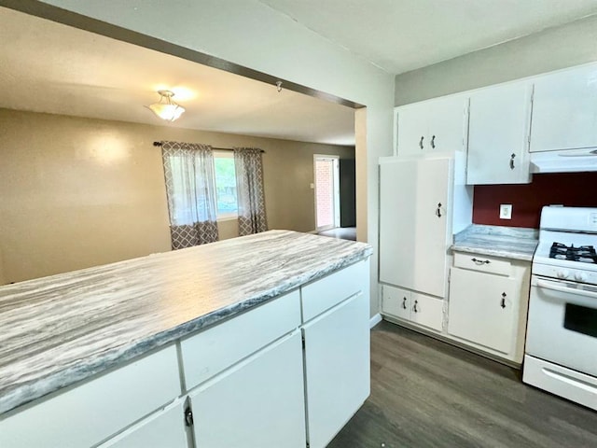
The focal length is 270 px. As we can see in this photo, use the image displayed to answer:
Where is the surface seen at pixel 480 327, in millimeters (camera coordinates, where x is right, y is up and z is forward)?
(1399, -791, 2088)

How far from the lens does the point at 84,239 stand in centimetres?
375

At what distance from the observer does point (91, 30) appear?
3.52 ft

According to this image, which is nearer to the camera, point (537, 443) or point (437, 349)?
point (537, 443)

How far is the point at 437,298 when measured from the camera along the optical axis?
7.59 feet

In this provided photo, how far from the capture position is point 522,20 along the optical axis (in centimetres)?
178

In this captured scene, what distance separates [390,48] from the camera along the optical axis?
2096 mm

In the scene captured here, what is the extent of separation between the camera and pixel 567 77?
1812 millimetres

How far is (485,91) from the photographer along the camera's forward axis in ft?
6.96

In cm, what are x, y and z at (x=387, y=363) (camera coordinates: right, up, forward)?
(70, -109, 213)

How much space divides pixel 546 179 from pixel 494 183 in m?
0.40

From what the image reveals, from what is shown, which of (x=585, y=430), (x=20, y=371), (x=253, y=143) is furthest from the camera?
(x=253, y=143)

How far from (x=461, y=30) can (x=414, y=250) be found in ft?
5.43

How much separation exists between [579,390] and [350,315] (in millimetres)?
1527

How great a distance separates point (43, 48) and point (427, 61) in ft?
9.51

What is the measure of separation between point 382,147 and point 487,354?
192 cm

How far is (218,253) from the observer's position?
1535mm

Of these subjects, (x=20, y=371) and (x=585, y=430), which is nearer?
(x=20, y=371)

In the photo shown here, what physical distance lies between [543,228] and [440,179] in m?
0.85

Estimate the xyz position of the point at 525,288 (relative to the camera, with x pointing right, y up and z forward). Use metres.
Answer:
(1.55, -0.44, 1.86)

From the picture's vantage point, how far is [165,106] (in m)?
2.69

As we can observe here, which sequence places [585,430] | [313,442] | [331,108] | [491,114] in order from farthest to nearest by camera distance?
1. [331,108]
2. [491,114]
3. [585,430]
4. [313,442]

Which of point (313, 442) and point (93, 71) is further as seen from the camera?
point (93, 71)
